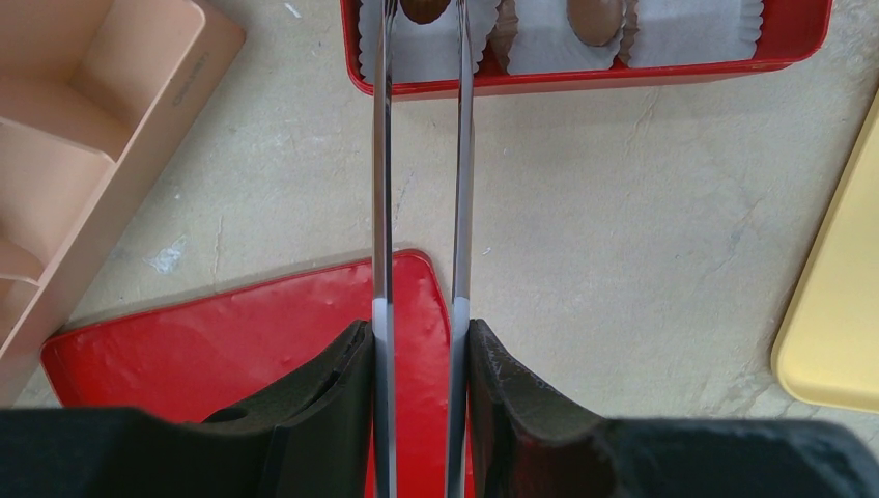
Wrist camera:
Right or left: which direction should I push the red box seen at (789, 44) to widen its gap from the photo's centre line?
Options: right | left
right
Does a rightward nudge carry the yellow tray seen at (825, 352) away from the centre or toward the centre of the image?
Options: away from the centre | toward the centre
away from the centre
